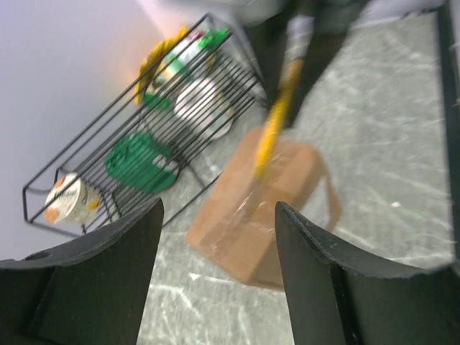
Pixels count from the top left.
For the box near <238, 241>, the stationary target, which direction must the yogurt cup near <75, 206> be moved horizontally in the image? right
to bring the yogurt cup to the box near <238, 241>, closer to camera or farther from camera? closer
